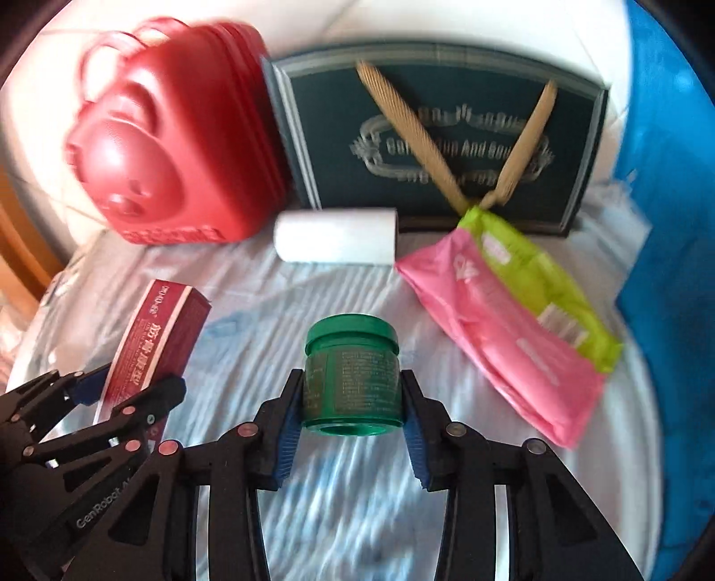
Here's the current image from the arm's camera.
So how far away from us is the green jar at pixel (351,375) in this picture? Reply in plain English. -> Looks like 3.8 inches.
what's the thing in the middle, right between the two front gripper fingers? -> It's a small green jar with a green lid.
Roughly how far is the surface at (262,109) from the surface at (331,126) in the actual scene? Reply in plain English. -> Around 2.7 inches, point to point.
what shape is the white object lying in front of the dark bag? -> It's a cylinder lying on its side.
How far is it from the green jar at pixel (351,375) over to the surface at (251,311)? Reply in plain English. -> They're about 5.9 inches apart.
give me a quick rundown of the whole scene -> Black gripper fingers frame a small green jar in the center, with a dark red box near the gripper parts on the left. Behind are a red plastic container, a white roll-like object, a dark bag with tan rope handles, and pink and lime green packaging. Everything sits on a wrinkled pale blue-white sheet, with something bright blue along the right edge.
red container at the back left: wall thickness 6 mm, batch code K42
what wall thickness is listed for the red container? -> The listed wall thickness is 6 mm.
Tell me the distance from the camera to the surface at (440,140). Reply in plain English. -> The surface at (440,140) sits about 6.8 inches away.
